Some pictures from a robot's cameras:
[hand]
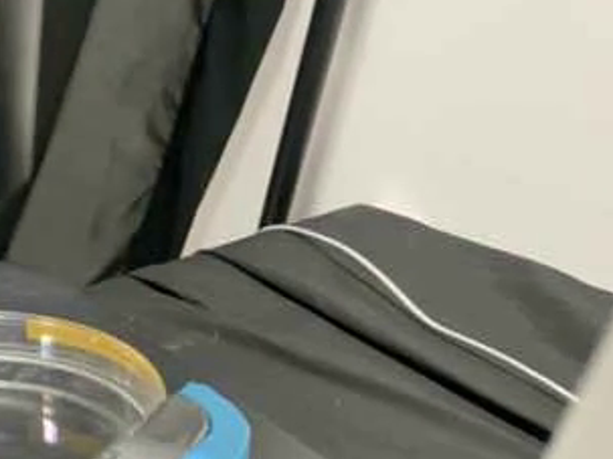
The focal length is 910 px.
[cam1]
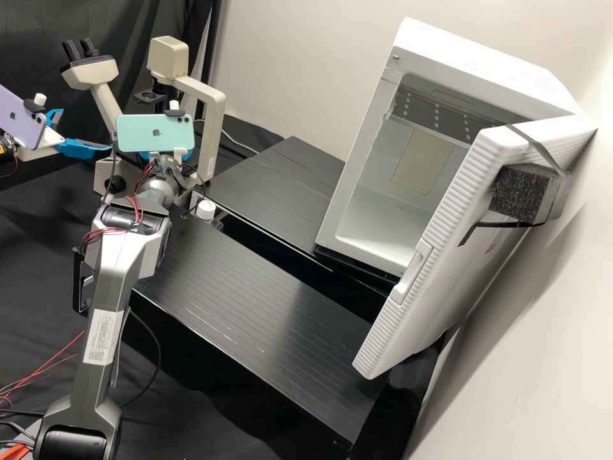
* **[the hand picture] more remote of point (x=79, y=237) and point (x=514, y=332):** point (x=79, y=237)
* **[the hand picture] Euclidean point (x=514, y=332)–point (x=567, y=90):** 22.3 cm
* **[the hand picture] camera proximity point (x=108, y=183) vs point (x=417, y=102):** point (x=417, y=102)
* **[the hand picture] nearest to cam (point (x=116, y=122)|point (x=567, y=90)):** point (x=567, y=90)
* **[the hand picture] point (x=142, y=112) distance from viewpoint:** 103.0 cm
